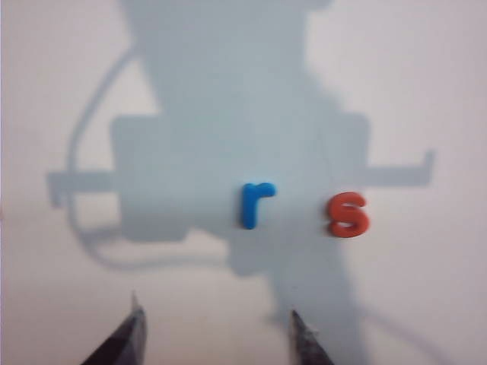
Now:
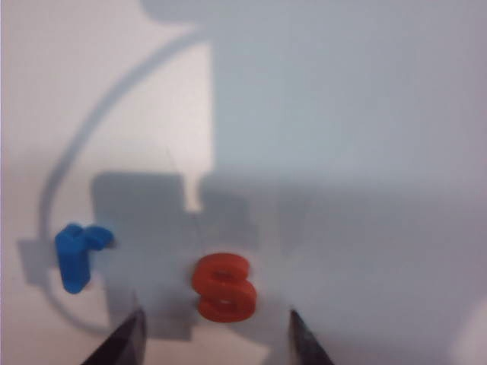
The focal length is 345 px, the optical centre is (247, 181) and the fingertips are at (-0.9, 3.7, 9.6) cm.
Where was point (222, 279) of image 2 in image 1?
[347, 208]
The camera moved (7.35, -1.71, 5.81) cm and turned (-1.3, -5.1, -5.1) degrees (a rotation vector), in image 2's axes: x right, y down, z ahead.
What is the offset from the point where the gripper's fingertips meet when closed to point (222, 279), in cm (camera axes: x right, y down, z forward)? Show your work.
In image 1: (347, 208)
Lens distortion: small
Without the rotation = (347, 208) rotated by (1.3, 5.1, 5.1) degrees = (378, 211)
Parallax in x = 378 − 222 = 156 px
Pixels from centre = 378 − 247 = 131 px
Depth = (focal length × move right − pixels from centre × move ahead) / parallax = (345 × 7.35 − 131 × 5.81) / 156 = (2535.75 − 761.11) / 156 = 1774.64 / 156 = 11.4 cm
Right of the camera = (x − centre x) × depth / focal length = (222 − 247) × 11.4 / 345 = -0.8 cm
Down from the camera = (y − centre y) × depth / focal length = (279 − 181) × 11.4 / 345 = 3.2 cm
From the fingertips = (right, down, depth) − fingertips = (-0.8, 3.2, 11.4) − (-0.9, 3.7, 9.6) = (0.1, -0.5, 1.8) cm
If I closed now, would that point be between the fingertips? no
